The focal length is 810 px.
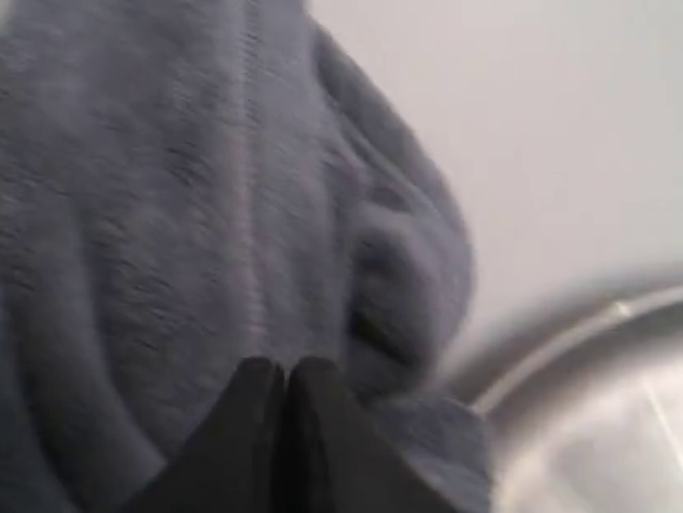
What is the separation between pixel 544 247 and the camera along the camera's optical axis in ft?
0.842

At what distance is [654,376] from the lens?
0.795 feet

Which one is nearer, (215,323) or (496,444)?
(215,323)

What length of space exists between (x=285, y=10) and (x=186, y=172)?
6.0 centimetres

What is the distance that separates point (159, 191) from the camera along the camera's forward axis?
200 mm

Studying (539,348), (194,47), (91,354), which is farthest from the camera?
(539,348)

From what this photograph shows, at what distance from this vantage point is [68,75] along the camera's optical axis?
20.9cm

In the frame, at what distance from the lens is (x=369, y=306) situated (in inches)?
8.82

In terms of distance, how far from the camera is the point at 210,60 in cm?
21.4

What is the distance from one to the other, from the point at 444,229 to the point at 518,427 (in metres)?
0.060

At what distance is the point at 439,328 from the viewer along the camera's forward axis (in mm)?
230

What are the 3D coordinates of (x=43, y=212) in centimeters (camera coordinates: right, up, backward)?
(-7.2, 1.1, -19.2)

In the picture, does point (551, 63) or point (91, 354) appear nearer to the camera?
point (91, 354)

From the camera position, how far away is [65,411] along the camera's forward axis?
0.589 ft

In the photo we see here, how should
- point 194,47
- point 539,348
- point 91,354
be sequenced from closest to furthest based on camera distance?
1. point 91,354
2. point 194,47
3. point 539,348

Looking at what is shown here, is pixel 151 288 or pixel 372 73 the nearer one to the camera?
pixel 151 288

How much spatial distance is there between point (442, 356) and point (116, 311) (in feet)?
0.325

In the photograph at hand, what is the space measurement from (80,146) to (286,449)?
0.125m

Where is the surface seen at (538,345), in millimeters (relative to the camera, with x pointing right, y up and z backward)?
(58, -26, -249)

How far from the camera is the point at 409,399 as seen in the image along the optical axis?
0.206 meters

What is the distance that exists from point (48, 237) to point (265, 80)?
0.070 meters

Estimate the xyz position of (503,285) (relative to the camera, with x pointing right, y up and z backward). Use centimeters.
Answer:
(4.9, -0.9, -25.5)

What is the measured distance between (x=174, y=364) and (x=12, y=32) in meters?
0.105
